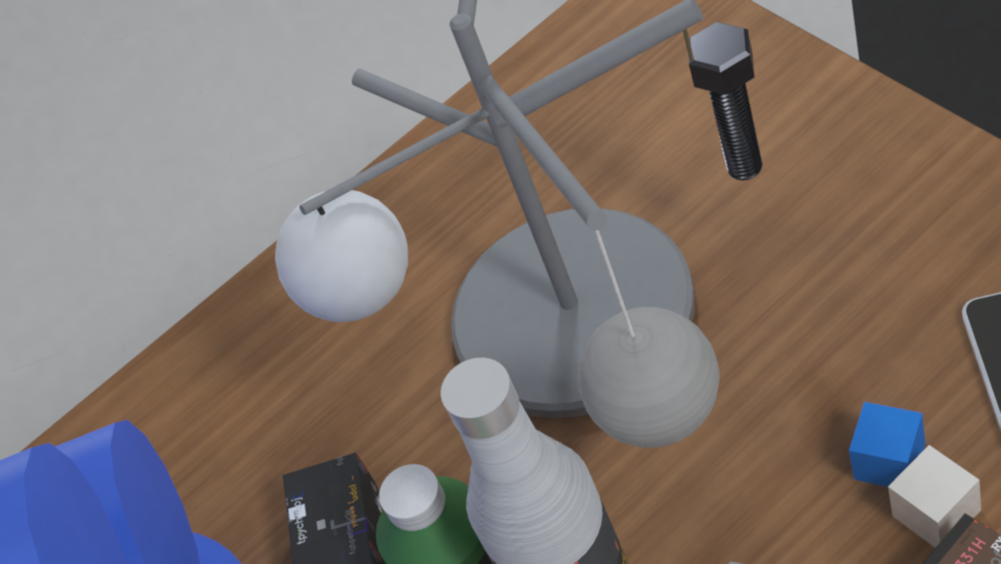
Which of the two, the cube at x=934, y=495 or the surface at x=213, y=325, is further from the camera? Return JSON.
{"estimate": "surface at x=213, y=325"}
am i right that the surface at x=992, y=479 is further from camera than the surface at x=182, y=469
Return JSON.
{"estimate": false}
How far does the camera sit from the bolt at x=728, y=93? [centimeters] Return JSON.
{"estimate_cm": 83.6}
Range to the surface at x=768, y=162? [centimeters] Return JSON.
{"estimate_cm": 102.0}
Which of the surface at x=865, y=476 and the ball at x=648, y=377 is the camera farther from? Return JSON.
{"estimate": "surface at x=865, y=476"}
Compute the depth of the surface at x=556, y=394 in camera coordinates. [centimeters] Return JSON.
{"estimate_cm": 94.1}
